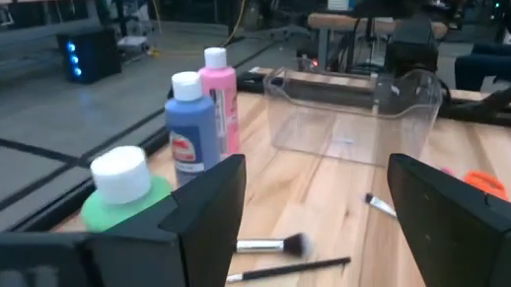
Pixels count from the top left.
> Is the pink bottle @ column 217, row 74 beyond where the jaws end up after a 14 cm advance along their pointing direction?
Yes.
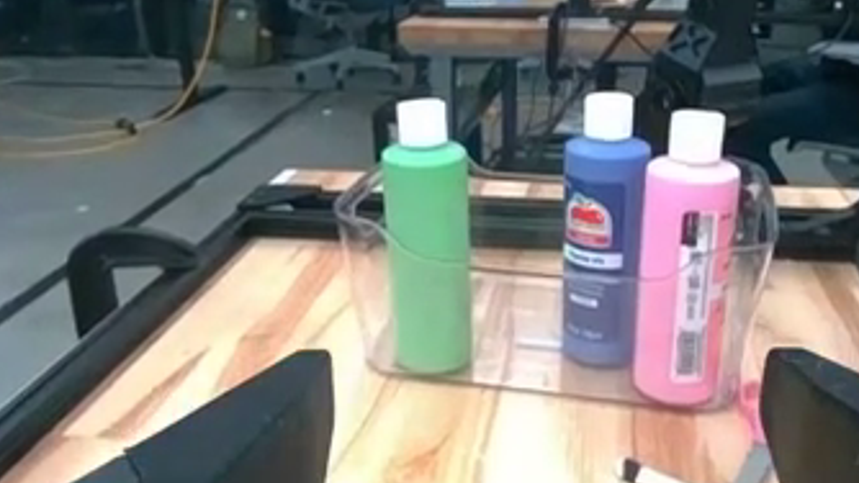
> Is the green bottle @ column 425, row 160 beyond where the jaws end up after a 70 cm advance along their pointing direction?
No.
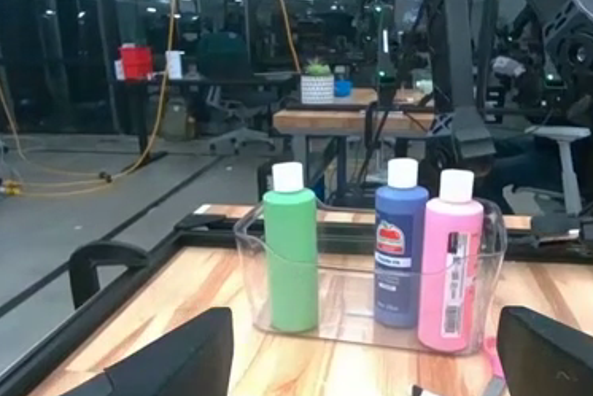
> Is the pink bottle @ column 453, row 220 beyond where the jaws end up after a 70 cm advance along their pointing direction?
No.
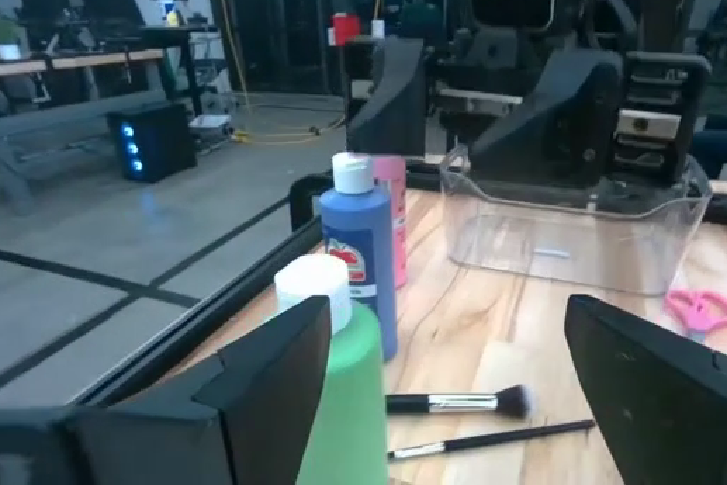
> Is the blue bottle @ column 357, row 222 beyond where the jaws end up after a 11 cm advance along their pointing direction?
Yes.
